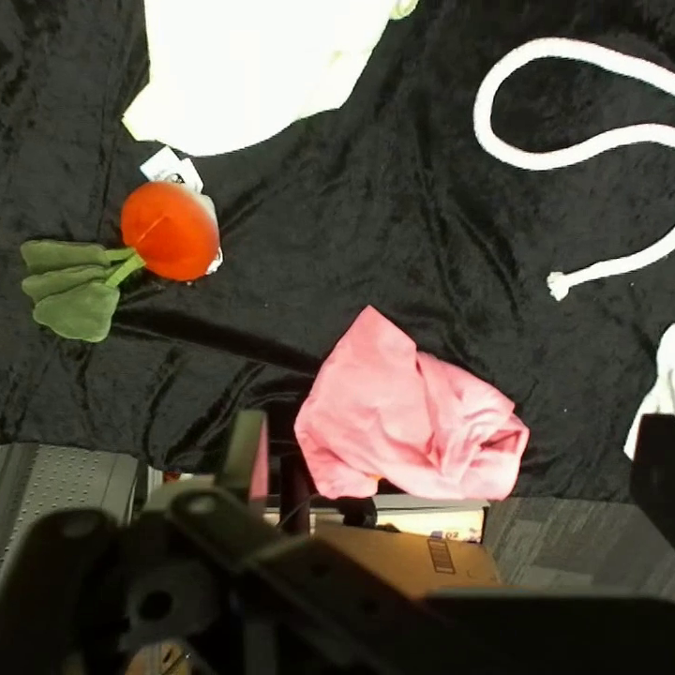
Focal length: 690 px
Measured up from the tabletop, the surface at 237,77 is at 25mm.
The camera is 591mm above the tabletop.
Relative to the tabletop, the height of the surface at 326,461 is 62mm.
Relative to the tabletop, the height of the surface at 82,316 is 43mm.
